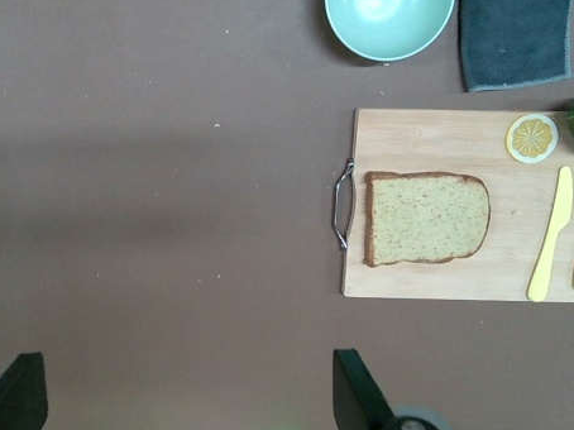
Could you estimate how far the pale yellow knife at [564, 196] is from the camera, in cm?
Maybe 58.3 cm.
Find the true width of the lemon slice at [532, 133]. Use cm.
The lemon slice at [532, 133]: about 5.8 cm.
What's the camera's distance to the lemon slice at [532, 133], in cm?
It's roughly 56.6 cm from the lens.
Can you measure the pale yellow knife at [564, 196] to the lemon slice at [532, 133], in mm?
It's about 91 mm.
